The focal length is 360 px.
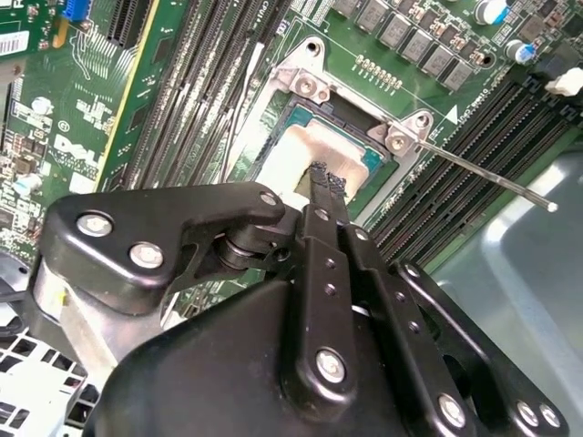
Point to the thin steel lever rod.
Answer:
[492,178]

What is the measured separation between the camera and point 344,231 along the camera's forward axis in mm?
125

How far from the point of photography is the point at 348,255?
115 mm

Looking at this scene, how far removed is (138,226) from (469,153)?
0.470 feet

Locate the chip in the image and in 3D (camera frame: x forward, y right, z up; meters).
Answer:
[291, 150], at (0.157, 0.001, 0.029)

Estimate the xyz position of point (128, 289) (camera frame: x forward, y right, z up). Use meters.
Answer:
(0.064, -0.029, -0.013)

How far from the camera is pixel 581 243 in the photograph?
0.458 feet

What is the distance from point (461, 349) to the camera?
0.328ft

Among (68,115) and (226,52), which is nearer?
(226,52)

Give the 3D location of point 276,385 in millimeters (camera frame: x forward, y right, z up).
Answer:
(61, -2, -29)

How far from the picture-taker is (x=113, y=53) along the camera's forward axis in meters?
0.149

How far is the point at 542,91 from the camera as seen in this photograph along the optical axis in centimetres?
13.8

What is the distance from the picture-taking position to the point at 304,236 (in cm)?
10.3

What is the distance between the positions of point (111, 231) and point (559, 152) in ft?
0.595

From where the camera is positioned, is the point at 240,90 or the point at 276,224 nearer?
the point at 276,224

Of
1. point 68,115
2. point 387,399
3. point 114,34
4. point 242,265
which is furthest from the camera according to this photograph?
point 68,115

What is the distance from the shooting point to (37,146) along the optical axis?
0.172 metres

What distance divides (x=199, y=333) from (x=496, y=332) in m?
0.139

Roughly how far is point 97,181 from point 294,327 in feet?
0.376
